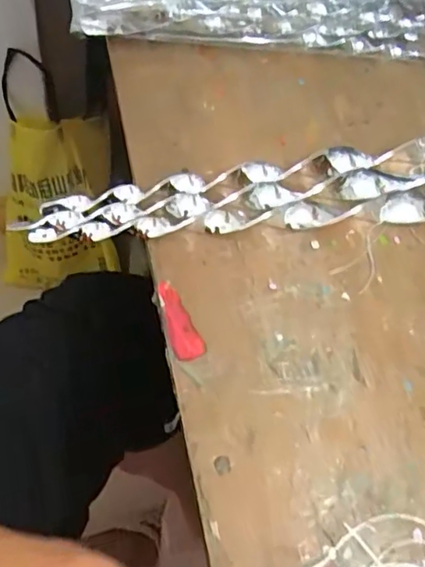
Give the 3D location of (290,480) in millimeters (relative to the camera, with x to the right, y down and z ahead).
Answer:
(38, 97, 311)

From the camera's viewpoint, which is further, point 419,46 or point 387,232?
point 419,46

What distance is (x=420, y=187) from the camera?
1.297 ft

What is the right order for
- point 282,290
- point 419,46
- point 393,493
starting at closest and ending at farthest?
point 393,493
point 282,290
point 419,46

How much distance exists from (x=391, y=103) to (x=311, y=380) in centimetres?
24.3

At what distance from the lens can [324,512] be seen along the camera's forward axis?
30.7 cm

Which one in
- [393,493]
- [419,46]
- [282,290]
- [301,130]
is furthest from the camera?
[419,46]

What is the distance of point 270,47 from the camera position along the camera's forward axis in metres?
0.440

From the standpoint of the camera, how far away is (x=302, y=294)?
14.13 inches

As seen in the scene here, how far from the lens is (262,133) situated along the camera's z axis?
41.4 cm

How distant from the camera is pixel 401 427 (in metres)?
0.334

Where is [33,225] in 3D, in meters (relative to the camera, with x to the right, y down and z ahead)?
(-0.109, -0.035, 0.337)

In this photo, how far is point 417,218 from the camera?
0.381 metres

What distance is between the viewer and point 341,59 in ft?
1.499

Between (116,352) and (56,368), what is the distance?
53 millimetres

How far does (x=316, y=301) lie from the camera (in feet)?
1.175

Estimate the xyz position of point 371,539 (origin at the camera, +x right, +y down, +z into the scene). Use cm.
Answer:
(7.6, 12.1, 30.6)

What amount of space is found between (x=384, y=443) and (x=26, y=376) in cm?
30.1

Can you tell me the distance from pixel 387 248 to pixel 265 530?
188 millimetres

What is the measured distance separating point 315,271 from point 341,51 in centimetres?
21.1

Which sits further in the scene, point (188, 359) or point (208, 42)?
point (208, 42)

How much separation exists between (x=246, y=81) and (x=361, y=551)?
1.031ft

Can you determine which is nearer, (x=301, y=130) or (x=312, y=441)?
(x=312, y=441)
